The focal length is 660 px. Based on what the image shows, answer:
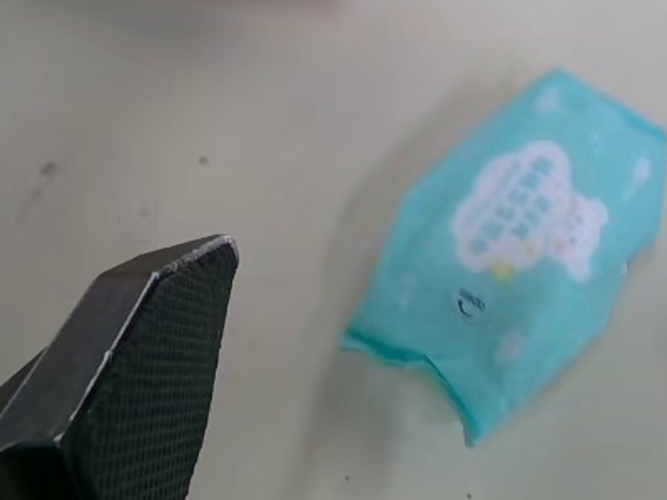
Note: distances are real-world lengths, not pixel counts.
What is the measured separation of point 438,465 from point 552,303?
0.145 ft

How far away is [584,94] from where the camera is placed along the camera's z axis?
168 mm

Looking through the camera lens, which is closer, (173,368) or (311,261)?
(173,368)

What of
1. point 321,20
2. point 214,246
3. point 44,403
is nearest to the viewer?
point 44,403

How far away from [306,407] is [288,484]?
0.051 ft

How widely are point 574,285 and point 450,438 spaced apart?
0.152 ft

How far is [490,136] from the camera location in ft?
0.529

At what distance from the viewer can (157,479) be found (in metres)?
0.073

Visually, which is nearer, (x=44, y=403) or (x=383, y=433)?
(x=44, y=403)

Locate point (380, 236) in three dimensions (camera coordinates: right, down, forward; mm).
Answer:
(12, -4, 162)

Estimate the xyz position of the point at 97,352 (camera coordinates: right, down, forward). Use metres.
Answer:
(-0.023, 0.010, 0.066)

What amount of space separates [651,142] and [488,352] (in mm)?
82

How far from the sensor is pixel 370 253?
0.159m

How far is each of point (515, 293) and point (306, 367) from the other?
49mm

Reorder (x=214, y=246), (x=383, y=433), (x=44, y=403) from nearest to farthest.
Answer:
(x=44, y=403), (x=214, y=246), (x=383, y=433)

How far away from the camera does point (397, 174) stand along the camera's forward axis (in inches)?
6.77

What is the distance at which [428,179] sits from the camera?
0.157 meters

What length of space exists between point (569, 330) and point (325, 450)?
0.061 meters

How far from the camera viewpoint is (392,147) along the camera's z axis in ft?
0.580

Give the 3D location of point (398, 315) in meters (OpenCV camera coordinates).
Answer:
(0.014, 0.014, 0.140)

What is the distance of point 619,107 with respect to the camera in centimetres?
17.1

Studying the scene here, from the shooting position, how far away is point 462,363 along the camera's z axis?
0.139 m
